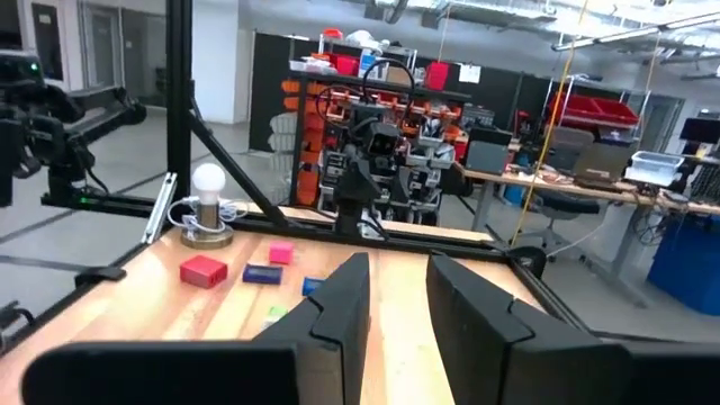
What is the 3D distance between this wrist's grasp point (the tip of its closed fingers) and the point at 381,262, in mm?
627

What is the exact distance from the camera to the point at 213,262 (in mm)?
580

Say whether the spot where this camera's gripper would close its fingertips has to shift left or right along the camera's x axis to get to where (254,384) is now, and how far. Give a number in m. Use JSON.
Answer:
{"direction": "left", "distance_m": 0.021}

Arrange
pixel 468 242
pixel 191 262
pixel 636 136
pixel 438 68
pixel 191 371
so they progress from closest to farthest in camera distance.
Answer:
pixel 191 371 < pixel 191 262 < pixel 468 242 < pixel 438 68 < pixel 636 136

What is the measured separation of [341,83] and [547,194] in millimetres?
1883

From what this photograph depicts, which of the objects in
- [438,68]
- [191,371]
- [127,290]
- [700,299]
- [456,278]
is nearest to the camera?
[191,371]

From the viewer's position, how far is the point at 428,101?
2270 mm

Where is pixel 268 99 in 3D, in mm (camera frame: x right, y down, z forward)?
(-1091, -1232, 4246)

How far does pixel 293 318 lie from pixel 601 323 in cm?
280.2

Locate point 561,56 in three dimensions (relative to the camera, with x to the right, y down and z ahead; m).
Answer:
(2.734, -2.031, 4.952)

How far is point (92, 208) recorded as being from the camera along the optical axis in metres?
0.763

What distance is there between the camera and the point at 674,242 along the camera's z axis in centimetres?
279.1

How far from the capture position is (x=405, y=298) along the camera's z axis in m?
0.616

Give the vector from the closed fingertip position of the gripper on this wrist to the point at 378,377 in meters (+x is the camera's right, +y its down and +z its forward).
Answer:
(0.009, 0.188, 0.327)

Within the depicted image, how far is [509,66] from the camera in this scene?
499.2 centimetres

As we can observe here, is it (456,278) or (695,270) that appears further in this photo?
(695,270)

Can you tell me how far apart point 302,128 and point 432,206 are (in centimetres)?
109.2

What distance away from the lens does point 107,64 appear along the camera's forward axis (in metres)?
4.775

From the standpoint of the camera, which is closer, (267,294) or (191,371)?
(191,371)

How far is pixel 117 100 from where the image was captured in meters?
0.861

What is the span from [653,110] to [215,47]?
605.3cm

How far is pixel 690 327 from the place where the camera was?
2402 millimetres

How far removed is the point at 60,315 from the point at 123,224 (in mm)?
2474

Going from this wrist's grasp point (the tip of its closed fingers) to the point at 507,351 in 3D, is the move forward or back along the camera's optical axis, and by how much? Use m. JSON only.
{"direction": "back", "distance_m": 0.051}

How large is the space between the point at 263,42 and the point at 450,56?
2.484 metres

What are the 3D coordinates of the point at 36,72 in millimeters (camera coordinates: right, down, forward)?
(-557, -228, 620)

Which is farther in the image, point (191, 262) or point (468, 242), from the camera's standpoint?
point (468, 242)
